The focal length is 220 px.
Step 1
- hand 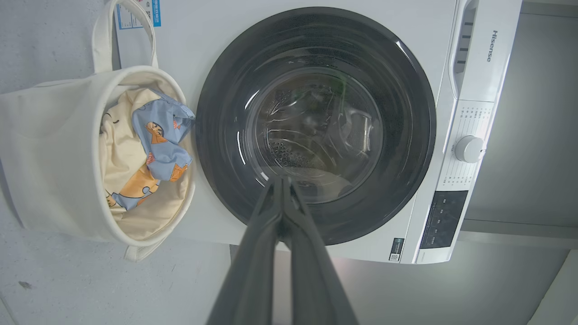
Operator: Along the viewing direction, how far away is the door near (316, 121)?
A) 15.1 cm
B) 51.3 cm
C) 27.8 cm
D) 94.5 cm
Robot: B)
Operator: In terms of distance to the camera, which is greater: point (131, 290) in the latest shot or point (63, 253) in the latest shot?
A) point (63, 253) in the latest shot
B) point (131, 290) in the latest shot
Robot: B)
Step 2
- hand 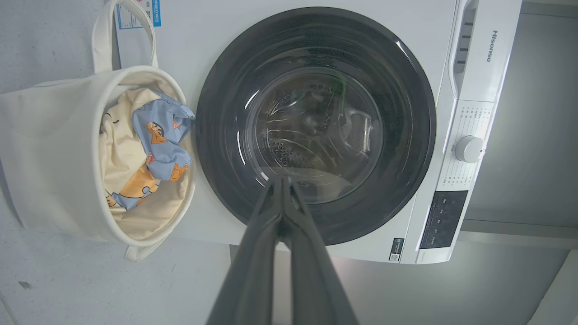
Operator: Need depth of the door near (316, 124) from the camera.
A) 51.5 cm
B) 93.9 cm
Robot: A)
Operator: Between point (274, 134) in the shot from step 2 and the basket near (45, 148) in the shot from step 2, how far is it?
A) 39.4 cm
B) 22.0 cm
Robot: A)
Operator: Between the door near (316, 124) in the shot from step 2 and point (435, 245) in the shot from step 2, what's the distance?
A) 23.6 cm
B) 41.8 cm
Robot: B)
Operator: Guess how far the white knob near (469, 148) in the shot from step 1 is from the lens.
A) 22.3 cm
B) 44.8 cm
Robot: B)
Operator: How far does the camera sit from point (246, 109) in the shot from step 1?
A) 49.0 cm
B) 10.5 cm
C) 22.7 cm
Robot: A)
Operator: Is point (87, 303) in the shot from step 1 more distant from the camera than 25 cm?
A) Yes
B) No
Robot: A)
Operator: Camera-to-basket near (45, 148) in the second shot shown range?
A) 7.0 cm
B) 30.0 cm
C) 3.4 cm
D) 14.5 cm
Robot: B)
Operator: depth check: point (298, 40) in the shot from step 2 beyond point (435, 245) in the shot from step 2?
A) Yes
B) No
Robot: B)
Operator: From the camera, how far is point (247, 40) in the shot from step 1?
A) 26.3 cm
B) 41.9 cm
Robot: B)
